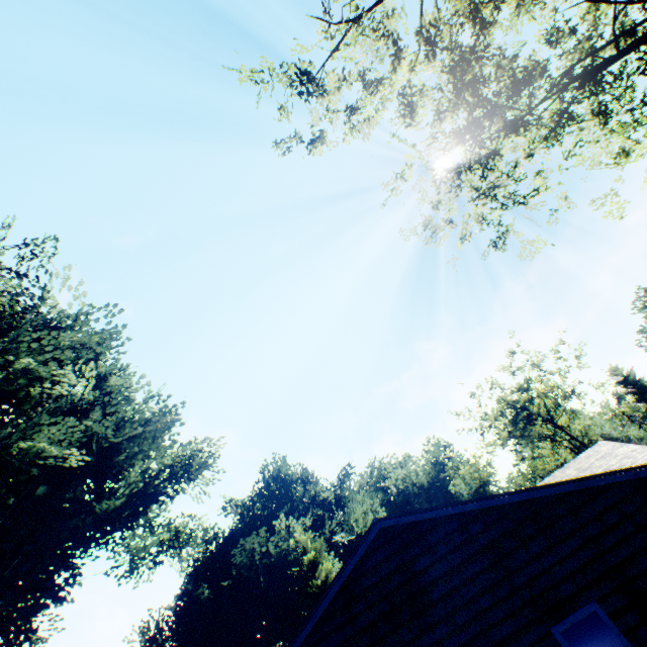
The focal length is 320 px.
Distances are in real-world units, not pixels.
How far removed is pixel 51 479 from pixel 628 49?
40.2m

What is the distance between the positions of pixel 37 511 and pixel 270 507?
32663mm

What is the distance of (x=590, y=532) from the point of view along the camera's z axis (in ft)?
22.5

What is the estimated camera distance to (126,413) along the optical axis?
2812 cm

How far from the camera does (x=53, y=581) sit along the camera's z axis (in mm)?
19578

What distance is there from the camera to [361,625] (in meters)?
7.62

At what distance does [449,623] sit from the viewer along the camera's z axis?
23.0ft

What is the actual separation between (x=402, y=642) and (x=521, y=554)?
3262mm

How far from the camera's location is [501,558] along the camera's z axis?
7.21m

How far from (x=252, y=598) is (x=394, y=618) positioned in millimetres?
36907

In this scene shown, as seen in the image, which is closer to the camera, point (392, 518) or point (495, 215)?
point (392, 518)

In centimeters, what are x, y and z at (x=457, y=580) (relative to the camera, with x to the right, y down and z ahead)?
(303, 583, 733)

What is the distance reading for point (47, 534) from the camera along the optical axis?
20.7 m

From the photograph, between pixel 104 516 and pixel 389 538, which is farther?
pixel 104 516

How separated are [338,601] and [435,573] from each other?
2534 millimetres

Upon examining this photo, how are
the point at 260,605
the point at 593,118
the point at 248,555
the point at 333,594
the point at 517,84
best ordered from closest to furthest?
the point at 333,594, the point at 517,84, the point at 593,118, the point at 260,605, the point at 248,555

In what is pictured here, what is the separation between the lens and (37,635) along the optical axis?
78.4ft

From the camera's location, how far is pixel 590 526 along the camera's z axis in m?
6.89

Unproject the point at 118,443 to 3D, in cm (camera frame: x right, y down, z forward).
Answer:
(-1679, 982, 2653)

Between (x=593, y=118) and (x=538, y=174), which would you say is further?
(x=593, y=118)

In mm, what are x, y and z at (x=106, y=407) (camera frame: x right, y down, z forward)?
(-18350, 7143, 27375)

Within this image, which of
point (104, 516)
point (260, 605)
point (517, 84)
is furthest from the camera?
point (260, 605)

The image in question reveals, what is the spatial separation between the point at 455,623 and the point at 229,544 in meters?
48.4
